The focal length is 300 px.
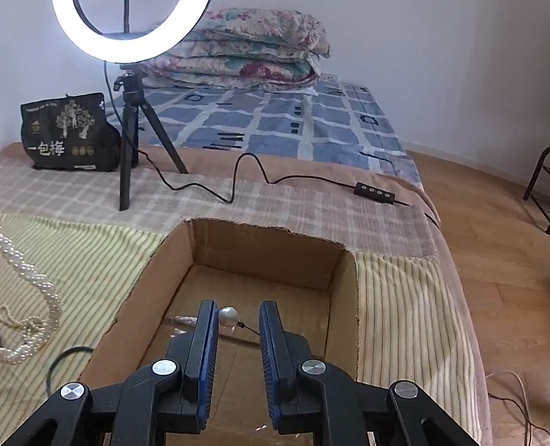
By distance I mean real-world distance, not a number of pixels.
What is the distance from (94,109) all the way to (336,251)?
45.4 centimetres

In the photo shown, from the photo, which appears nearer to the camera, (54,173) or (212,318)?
(212,318)

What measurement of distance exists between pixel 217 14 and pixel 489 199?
1481 mm

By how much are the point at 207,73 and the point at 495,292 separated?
1265 millimetres

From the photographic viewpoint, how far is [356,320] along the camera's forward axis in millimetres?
214

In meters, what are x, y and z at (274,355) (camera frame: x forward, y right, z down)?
(0.083, 0.001, 0.039)

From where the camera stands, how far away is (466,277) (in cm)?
82.3

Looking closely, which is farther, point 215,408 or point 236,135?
point 236,135

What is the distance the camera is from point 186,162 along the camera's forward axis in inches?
20.60

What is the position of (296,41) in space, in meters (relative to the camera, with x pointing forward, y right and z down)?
(0.897, 0.091, -0.615)

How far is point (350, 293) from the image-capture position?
247mm

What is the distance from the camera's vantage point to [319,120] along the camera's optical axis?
0.824m

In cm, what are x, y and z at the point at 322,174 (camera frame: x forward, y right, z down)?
(52.3, 8.4, -8.5)

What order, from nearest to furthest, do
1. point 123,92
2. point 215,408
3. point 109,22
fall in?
point 215,408, point 123,92, point 109,22

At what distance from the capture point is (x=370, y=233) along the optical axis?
1.327ft

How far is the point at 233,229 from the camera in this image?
29.4 centimetres

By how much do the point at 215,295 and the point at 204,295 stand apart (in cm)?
1.1

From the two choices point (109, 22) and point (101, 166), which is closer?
point (101, 166)

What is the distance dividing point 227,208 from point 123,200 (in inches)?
6.19

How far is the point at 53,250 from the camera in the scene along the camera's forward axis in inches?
12.47

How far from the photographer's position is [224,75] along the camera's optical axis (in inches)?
40.57

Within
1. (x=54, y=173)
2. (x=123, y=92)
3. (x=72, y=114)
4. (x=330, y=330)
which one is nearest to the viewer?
(x=330, y=330)

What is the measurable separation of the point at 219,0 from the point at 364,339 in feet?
5.282
